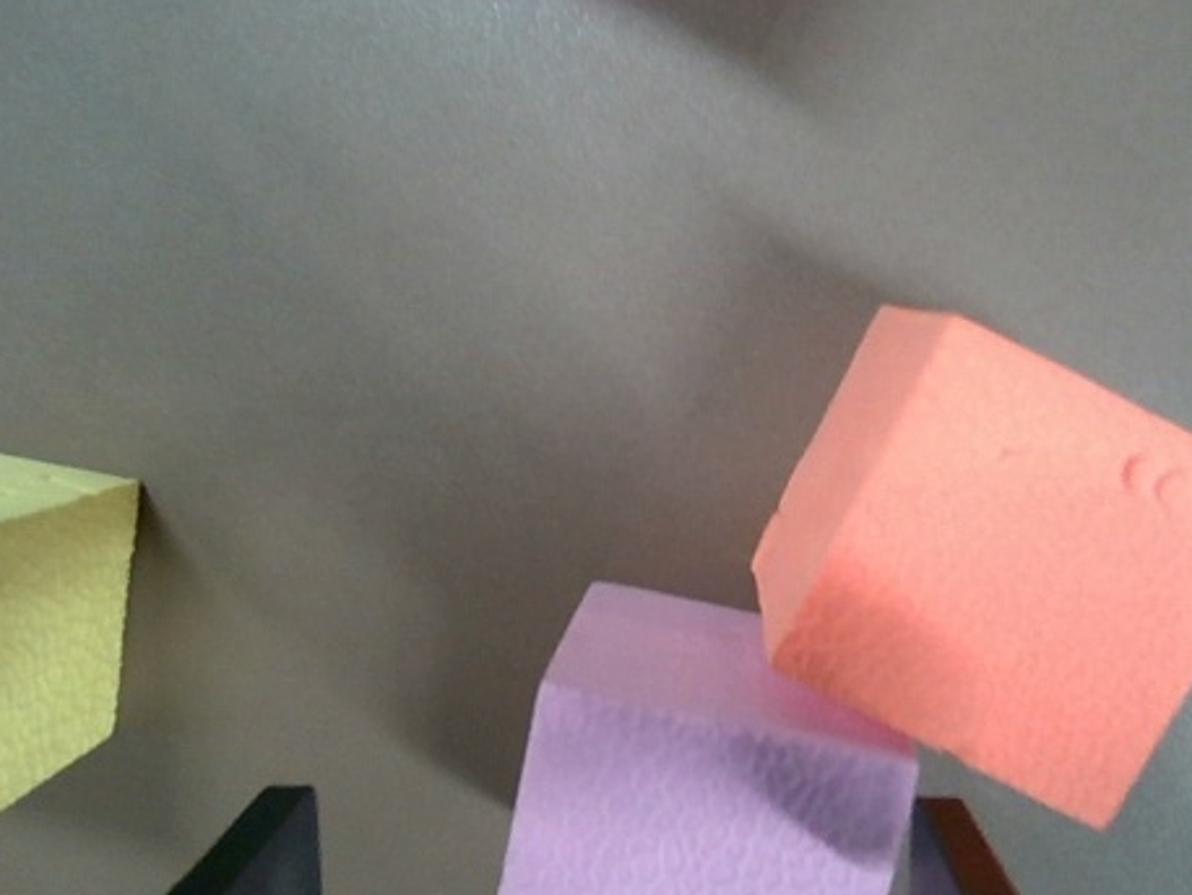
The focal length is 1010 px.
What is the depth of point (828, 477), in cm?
17.2
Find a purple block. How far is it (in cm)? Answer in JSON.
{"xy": [709, 831], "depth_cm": 15.4}
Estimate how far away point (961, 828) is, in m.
0.138
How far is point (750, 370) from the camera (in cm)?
20.7
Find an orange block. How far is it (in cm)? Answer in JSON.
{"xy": [1011, 560], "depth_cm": 14.7}
